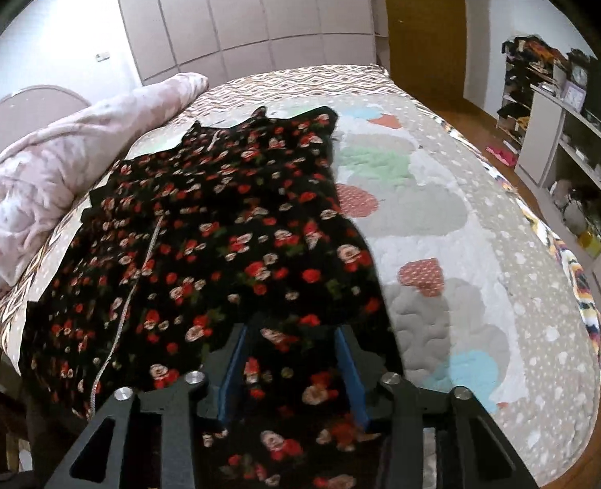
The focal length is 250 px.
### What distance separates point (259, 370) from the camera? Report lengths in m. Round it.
Point (259, 370) lies at roughly 0.16 meters from the camera.

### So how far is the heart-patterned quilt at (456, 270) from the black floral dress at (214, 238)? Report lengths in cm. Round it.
The distance from the heart-patterned quilt at (456, 270) to the black floral dress at (214, 238) is 25 centimeters.

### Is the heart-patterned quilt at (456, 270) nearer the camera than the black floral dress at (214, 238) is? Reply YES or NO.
YES

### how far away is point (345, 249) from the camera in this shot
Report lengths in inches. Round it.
The depth of point (345, 249) is 8 inches.

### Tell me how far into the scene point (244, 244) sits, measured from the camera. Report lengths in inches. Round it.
Point (244, 244) is at a depth of 9 inches.

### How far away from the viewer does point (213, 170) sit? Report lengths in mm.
The z-distance from the camera to point (213, 170) is 308 millimeters.

